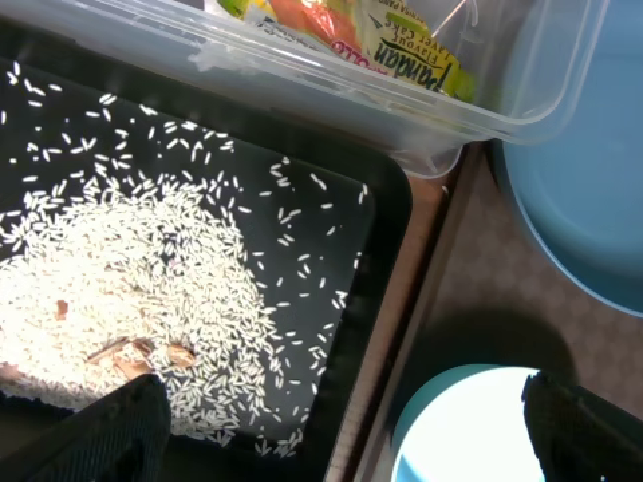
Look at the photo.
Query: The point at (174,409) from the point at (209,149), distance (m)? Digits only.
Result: 0.144
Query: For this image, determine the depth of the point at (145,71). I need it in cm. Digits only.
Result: 22.3
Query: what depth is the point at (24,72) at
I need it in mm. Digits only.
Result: 235
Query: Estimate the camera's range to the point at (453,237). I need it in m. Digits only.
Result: 0.254
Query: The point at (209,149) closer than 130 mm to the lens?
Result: no
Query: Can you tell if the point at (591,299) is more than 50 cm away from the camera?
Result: no
